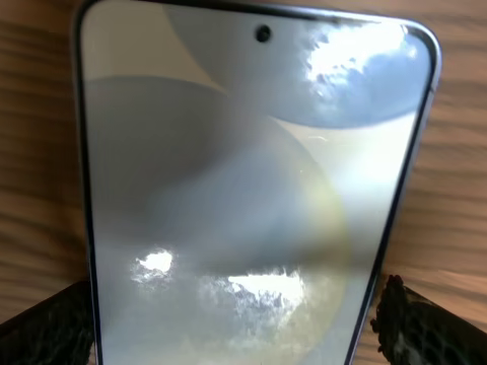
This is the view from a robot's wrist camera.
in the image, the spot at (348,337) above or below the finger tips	below
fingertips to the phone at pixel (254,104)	0.056 m
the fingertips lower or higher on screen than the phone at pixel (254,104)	lower
